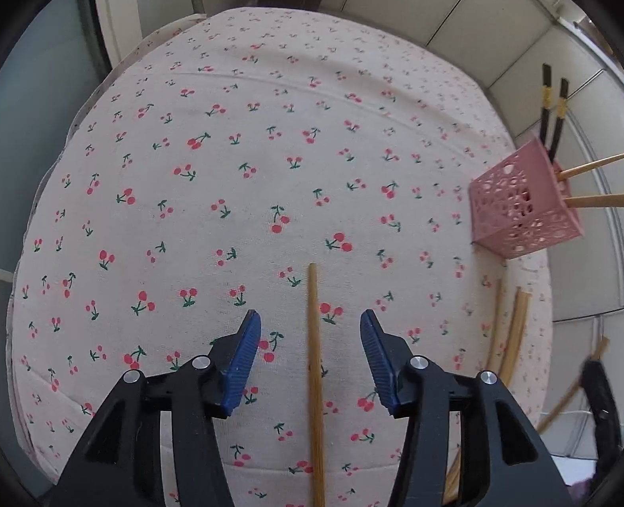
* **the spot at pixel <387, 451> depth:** 5.1 in
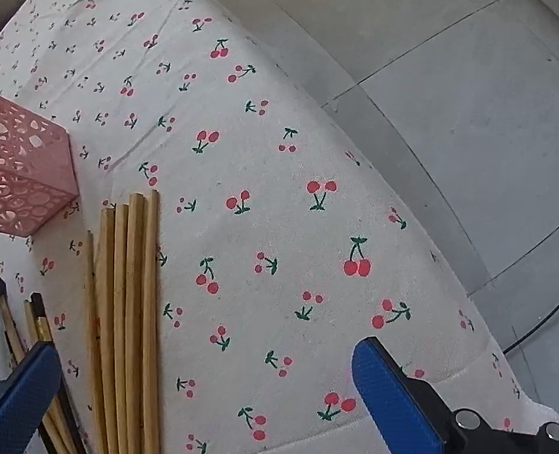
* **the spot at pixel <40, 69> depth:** 11.0 in
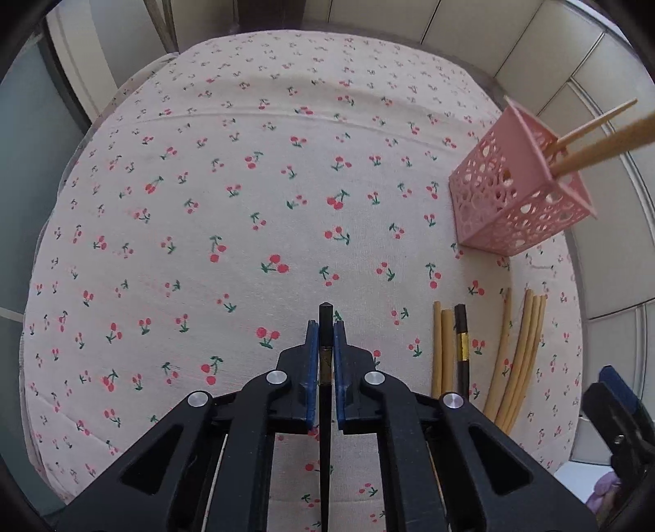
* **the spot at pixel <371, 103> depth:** 8.7 in
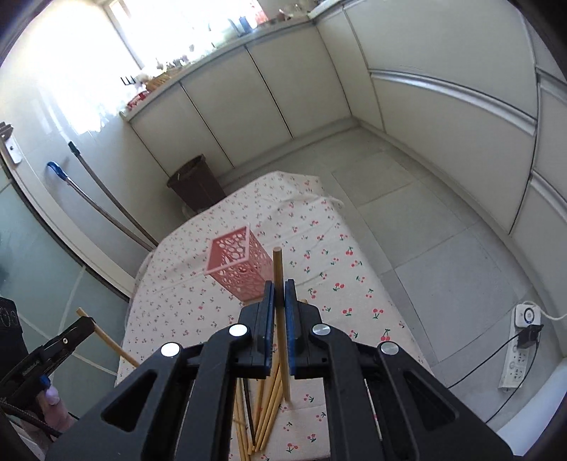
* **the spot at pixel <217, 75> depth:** 35.8 in
